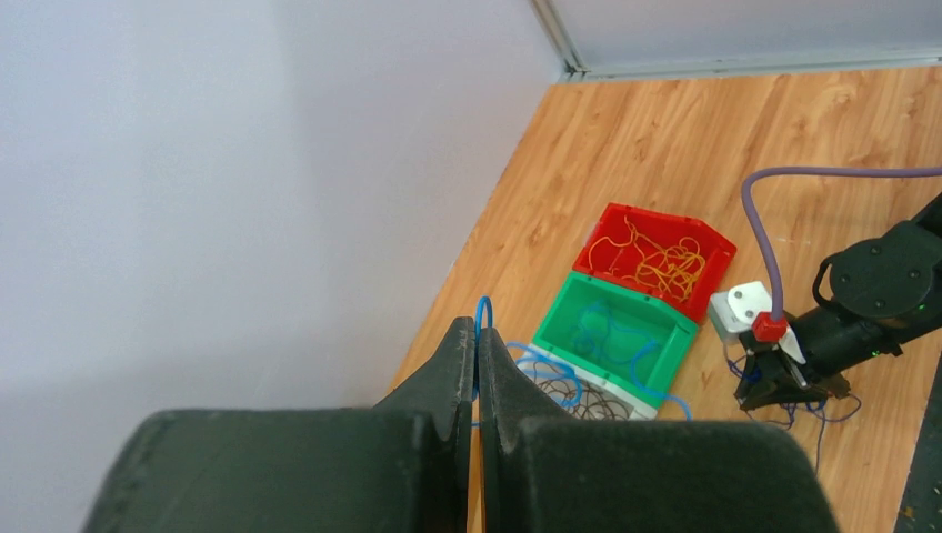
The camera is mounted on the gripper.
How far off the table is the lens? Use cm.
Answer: 65.2 cm
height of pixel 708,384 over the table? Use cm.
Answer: 0.0 cm
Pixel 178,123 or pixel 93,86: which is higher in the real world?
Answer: pixel 93,86
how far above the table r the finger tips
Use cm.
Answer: 53.6 cm
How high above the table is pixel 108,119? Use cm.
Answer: 56.4 cm
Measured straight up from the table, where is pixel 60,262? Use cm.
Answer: 52.2 cm
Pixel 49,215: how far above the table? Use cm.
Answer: 55.4 cm
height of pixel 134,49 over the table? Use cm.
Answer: 58.4 cm
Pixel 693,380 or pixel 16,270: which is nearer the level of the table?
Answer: pixel 693,380
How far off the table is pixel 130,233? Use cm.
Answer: 48.4 cm
